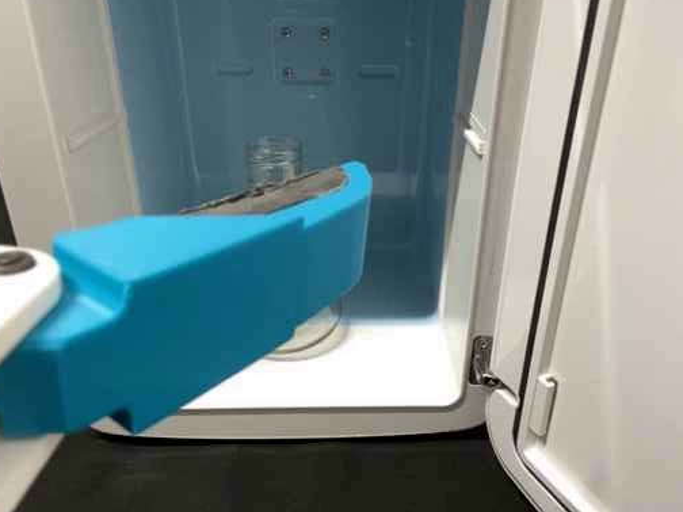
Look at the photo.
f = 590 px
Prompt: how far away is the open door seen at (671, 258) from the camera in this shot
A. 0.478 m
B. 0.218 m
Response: B

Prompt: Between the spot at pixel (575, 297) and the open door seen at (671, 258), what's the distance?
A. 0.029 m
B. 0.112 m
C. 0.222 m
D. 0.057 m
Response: D

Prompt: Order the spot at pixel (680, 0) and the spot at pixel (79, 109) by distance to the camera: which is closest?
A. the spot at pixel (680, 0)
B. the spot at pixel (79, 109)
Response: A

